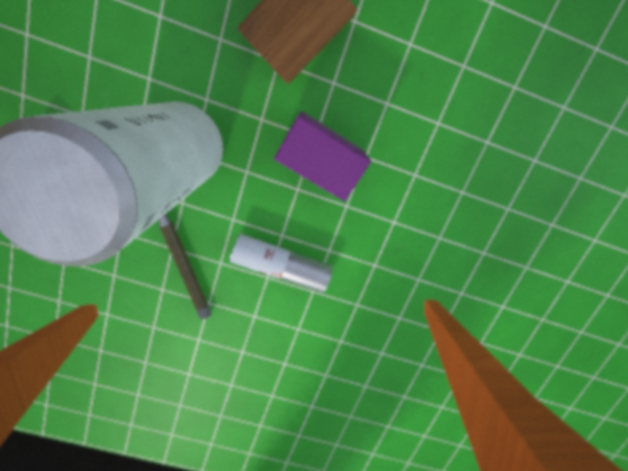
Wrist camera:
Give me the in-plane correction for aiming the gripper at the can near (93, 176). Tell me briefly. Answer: Just 56 mm to the left and 35 mm up.
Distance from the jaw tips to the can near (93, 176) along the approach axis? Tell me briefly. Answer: Around 24 mm to go.
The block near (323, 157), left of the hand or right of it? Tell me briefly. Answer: Hmm, right.
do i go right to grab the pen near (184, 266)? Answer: No.
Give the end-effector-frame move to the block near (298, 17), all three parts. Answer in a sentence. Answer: Move the gripper 5 mm to the right, 99 mm up and 136 mm forward.
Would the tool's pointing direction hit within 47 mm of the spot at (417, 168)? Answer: No.
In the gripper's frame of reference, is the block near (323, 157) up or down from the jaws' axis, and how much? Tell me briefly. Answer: 26 mm up in the wrist view.
